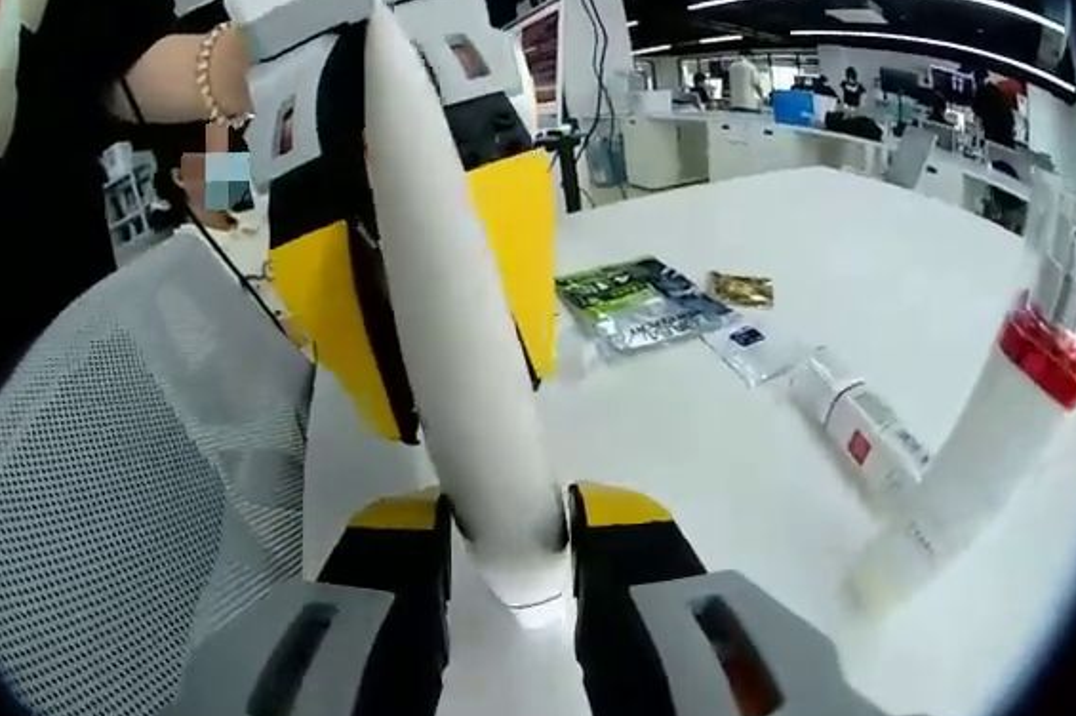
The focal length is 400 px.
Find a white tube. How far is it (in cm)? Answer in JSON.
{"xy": [463, 357], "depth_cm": 7.5}
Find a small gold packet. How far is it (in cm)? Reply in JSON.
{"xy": [734, 290], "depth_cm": 32.3}
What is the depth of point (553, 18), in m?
0.56
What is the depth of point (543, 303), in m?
0.08
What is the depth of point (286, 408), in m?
0.27
